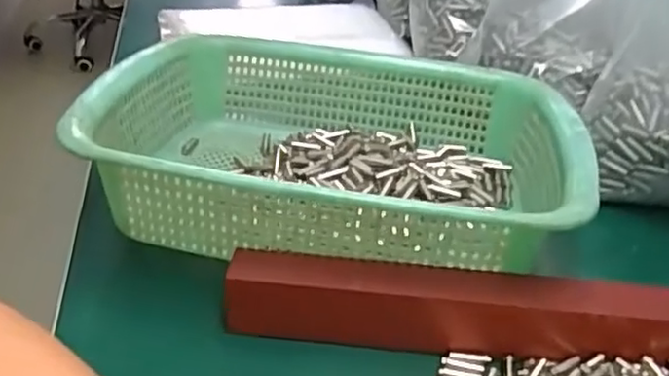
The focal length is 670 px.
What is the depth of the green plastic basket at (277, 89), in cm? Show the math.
Edges: (58, 137), (597, 178)
True span ≈ 35.6 cm
Apparent span = √((597 - 58)² + (178 - 137)²) = 541 px
Distance = focal length × true span / apparent span = 670 × 35.6 / 541 = 44.1 cm
